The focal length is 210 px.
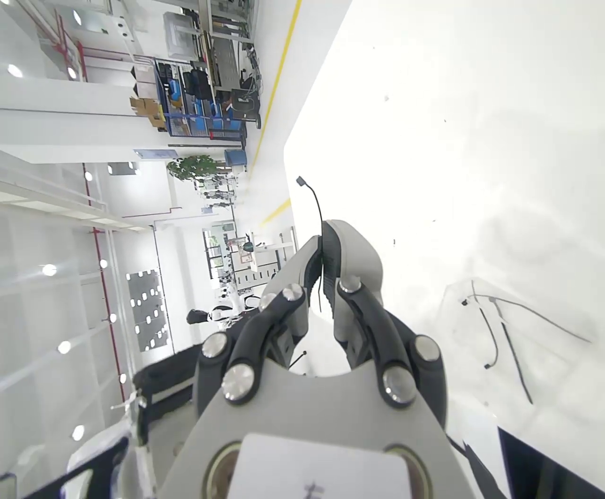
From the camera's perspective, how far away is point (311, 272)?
10.7 centimetres

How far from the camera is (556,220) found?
0.163 metres

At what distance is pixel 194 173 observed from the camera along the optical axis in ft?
17.089

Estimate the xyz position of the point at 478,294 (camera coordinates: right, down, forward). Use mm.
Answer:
(167, 65, 223)

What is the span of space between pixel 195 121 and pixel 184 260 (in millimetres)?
4010

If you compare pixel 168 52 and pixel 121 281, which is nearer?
pixel 168 52

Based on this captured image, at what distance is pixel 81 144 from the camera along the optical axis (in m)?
3.822

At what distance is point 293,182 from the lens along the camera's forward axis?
0.703 meters

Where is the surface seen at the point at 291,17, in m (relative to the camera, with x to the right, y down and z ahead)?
(-0.282, -2.063, 2.019)

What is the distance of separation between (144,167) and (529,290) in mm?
7943

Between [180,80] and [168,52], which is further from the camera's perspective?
[180,80]

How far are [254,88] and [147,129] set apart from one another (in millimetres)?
2532

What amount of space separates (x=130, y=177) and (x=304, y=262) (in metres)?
7.918

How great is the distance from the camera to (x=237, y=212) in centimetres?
649.7

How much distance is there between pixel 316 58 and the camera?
5.741ft

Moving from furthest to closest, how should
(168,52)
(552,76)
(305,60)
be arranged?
(168,52) → (305,60) → (552,76)

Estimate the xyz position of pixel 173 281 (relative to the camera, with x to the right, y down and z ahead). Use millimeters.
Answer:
(-4374, 1442, 6223)

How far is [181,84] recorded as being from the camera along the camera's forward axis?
4.031 meters

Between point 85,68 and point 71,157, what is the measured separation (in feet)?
8.217

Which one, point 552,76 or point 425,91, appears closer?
point 552,76

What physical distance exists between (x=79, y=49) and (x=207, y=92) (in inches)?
146.72

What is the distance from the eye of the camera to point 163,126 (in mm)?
4142

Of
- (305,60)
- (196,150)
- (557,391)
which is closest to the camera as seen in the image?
(557,391)
